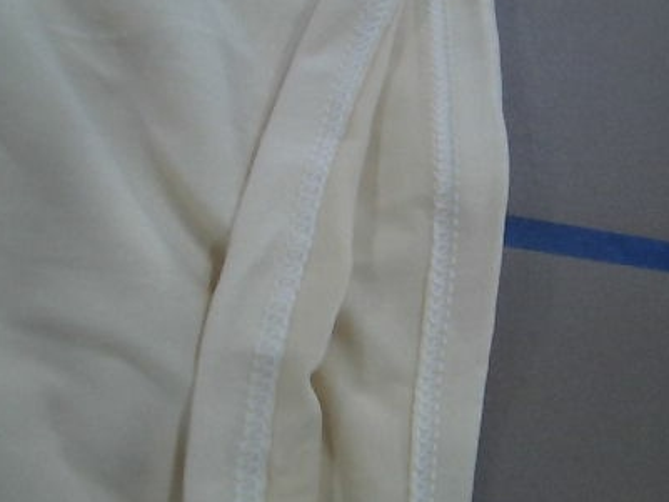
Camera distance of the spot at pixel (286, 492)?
Roughly 18.4 centimeters.
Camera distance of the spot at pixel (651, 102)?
Roughly 25.4 centimeters.
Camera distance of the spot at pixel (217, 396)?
Roughly 18.3 centimeters.
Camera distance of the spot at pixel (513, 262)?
Roughly 22.4 centimeters.
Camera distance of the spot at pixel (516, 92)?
Roughly 24.5 centimeters.
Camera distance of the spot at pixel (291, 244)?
Roughly 20.1 centimeters.
